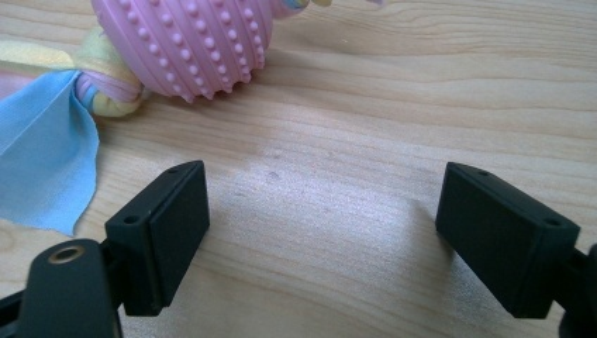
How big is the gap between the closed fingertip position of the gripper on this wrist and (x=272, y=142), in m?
0.025

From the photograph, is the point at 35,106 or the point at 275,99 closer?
the point at 35,106

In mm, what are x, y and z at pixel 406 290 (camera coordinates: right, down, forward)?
(33, 37, 92)

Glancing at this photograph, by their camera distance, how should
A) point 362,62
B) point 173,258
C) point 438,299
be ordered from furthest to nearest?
point 362,62 > point 438,299 > point 173,258

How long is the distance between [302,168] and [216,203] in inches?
1.28

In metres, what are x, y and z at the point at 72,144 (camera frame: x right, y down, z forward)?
(-0.078, -0.008, 0.105)

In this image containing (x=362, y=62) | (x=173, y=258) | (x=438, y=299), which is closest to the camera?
(x=173, y=258)

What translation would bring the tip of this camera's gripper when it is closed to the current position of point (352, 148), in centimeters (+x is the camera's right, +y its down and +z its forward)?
(1.2, -1.4, 0.3)

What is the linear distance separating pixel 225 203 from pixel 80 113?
0.058 metres

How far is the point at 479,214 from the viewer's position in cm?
7.3

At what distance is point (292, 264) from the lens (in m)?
0.096

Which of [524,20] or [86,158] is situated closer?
[86,158]

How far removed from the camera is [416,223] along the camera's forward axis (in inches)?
4.01

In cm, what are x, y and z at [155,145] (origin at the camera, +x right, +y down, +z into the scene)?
(-5.4, -0.9, 11.6)

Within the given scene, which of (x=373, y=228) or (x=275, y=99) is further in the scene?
(x=275, y=99)

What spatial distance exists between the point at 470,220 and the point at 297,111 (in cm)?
7.3

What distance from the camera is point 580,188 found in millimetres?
107

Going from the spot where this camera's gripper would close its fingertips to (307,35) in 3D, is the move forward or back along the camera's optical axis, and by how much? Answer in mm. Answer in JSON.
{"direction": "forward", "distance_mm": 31}

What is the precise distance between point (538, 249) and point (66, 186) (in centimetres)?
13.3

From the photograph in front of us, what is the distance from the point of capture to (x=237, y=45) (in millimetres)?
95

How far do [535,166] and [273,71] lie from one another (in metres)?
0.108

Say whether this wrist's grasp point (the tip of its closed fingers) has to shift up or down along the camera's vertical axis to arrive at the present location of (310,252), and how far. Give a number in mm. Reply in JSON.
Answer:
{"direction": "down", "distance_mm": 20}

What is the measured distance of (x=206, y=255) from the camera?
0.318 ft

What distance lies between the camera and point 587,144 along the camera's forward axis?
11.6 centimetres

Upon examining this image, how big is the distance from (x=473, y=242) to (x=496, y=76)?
0.302 ft

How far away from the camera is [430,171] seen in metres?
0.111

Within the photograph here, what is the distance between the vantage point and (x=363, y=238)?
0.099 metres
